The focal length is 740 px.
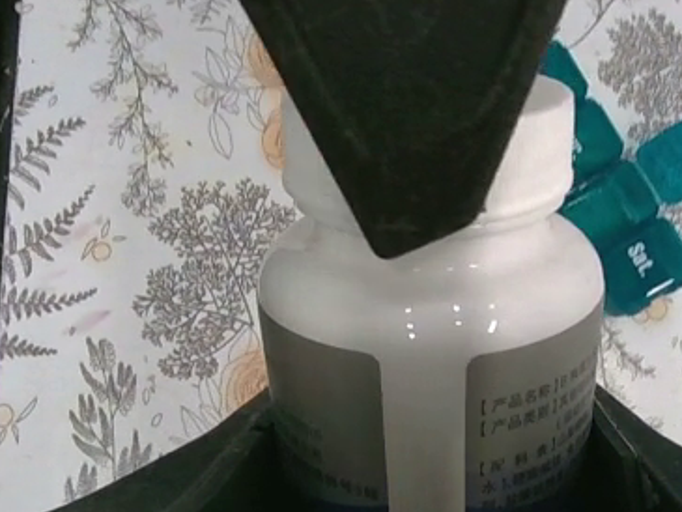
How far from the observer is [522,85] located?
0.239 ft

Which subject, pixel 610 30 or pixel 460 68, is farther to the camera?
pixel 610 30

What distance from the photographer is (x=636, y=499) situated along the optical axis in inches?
3.40

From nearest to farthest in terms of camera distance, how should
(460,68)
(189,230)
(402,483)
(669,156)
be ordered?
1. (460,68)
2. (402,483)
3. (669,156)
4. (189,230)

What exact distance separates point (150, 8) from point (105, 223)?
0.315ft

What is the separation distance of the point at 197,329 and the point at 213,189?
0.192ft

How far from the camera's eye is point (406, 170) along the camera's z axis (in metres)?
0.077

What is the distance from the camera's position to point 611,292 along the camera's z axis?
0.282m

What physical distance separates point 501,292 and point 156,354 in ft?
0.768

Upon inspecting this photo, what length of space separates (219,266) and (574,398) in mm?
226

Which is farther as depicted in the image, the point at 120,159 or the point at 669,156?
the point at 120,159

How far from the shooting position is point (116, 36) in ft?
1.086

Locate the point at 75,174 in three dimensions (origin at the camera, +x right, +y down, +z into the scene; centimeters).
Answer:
(-10.7, -3.3, 31.8)

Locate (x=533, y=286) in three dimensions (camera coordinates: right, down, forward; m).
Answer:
(0.024, 0.004, 0.091)

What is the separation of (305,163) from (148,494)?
4.4 centimetres

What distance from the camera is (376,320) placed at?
9.0 centimetres

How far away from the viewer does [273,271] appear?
0.103m

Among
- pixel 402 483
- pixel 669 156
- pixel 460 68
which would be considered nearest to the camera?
pixel 460 68

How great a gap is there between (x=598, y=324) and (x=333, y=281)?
0.126ft

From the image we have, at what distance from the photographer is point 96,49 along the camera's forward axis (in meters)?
0.330

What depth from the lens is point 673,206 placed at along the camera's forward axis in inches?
12.15

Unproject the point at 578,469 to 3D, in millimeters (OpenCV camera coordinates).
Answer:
(36, 32, 106)
